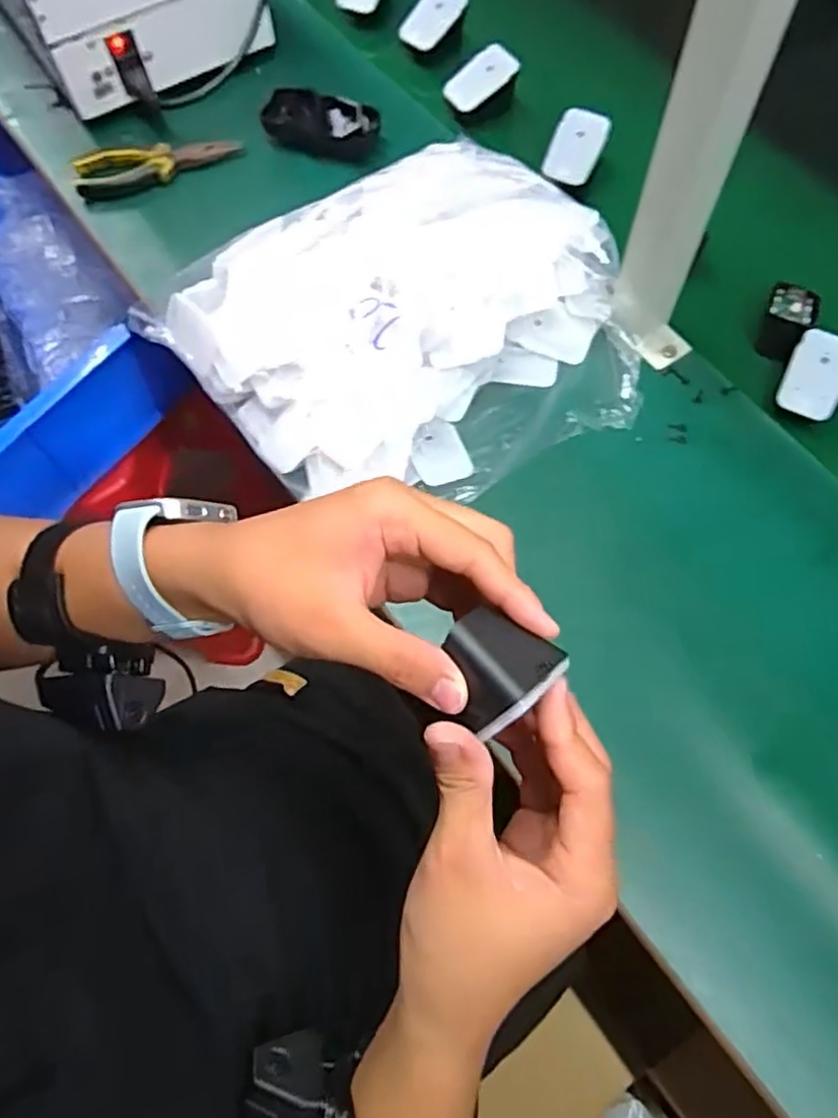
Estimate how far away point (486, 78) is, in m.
0.67
